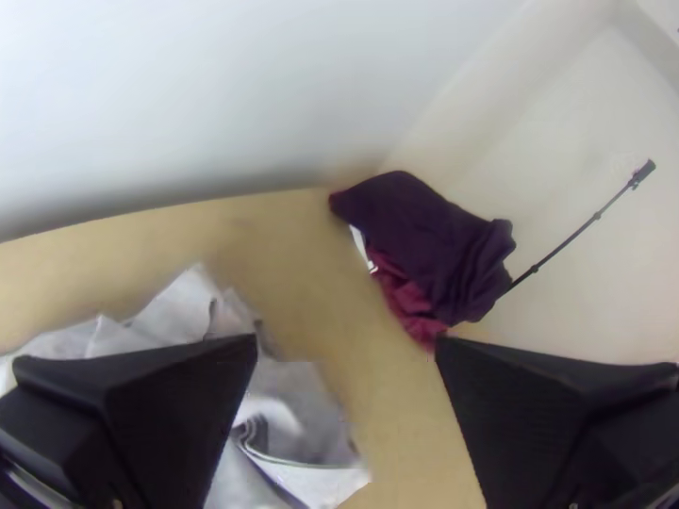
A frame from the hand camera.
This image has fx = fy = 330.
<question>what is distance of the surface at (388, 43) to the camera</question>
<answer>Its depth is about 46.2 cm.</answer>
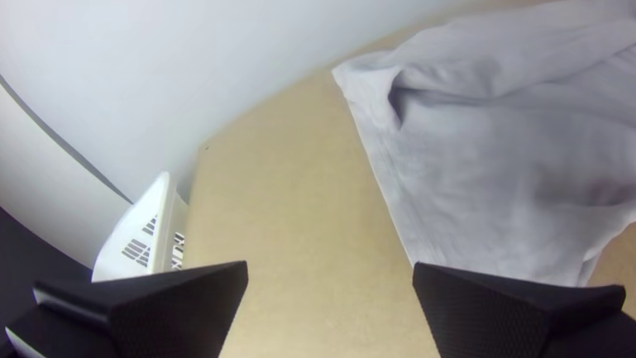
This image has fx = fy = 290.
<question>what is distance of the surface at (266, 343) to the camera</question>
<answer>Its depth is about 19.4 cm.</answer>
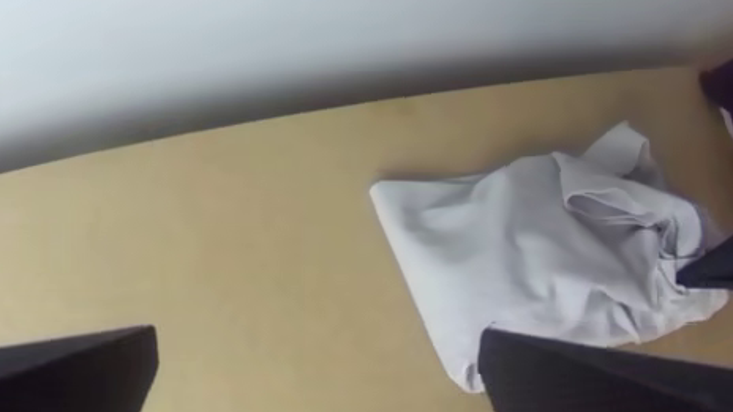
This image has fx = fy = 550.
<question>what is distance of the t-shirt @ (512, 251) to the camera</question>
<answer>Its depth is about 40.9 cm.</answer>
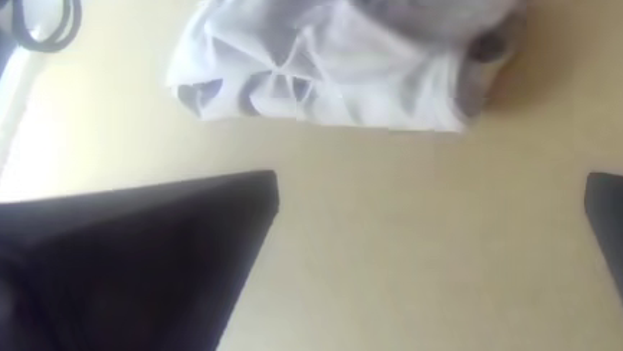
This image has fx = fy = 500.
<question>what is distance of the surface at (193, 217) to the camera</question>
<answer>Its depth is about 8.4 cm.</answer>
